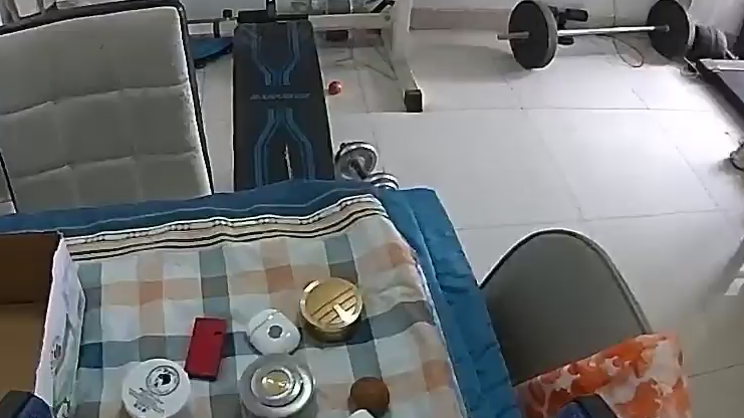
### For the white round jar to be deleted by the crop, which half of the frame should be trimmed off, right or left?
left

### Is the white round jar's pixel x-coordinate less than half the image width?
yes

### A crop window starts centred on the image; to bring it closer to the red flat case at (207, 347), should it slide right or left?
left

